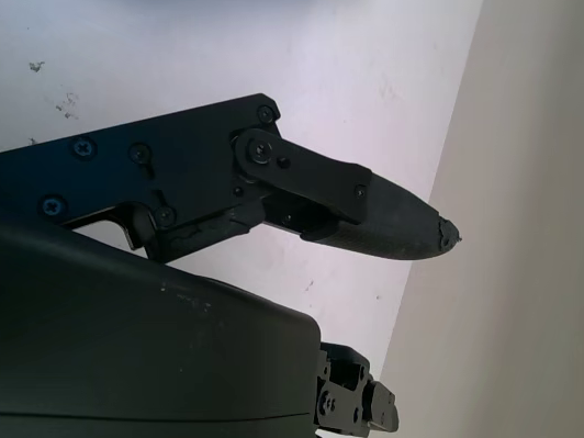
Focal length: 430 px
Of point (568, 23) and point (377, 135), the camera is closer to point (377, 135).
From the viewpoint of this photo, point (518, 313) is 0.474 metres away.
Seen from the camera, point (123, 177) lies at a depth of 0.073 metres.
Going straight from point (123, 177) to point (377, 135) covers 0.355 metres.
